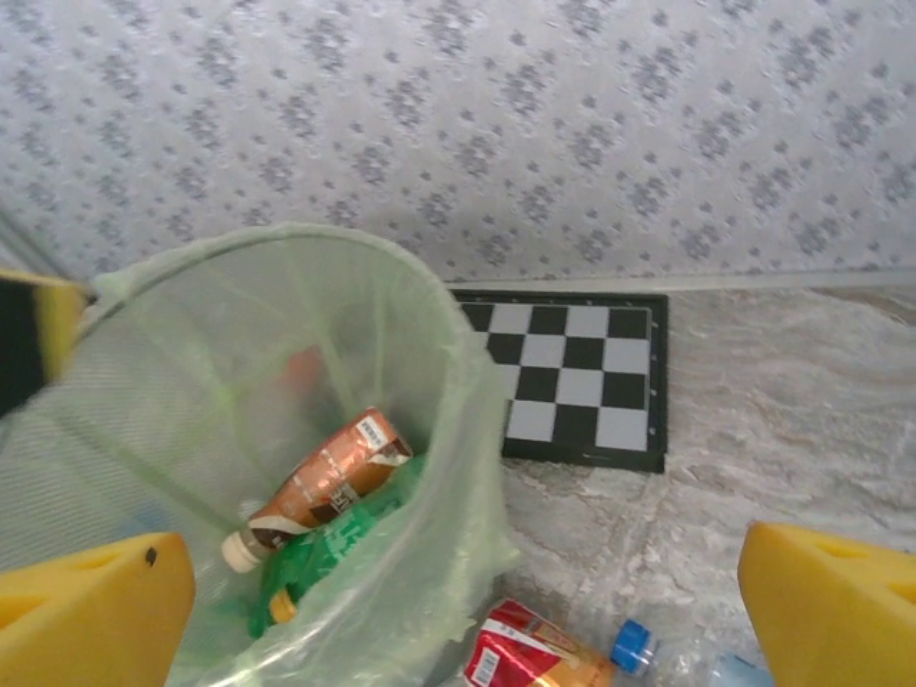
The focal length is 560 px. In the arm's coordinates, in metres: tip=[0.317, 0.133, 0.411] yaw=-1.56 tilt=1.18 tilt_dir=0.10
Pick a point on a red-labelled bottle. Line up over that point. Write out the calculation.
Red-labelled bottle: pixel (518, 661)
Spot straight below the gripper: below the picture
Offset right in the picture ≈ -0.035 m
Offset up in the picture ≈ 0.052 m
Picture right, in the arm's axes = (cos(yaw), sin(yaw)) = (cos(-1.56), sin(-1.56)) = (0.011, -1.000)
Picture up, in the arm's axes = (-sin(yaw), cos(yaw)) = (1.000, 0.011)
Move = offset right × picture right + offset up × picture up = -0.035 × (0.011, -1.000) + 0.052 × (1.000, 0.011) = (0.052, 0.036) m
Goal = tip + move = (0.317, 0.133) + (0.052, 0.036) = (0.369, 0.169) m
Length of the move = √(0.052² + 0.036²) = 0.063 m
Lined up to begin with (within 0.02 m)? 0.063 ≥ 0.02, so no
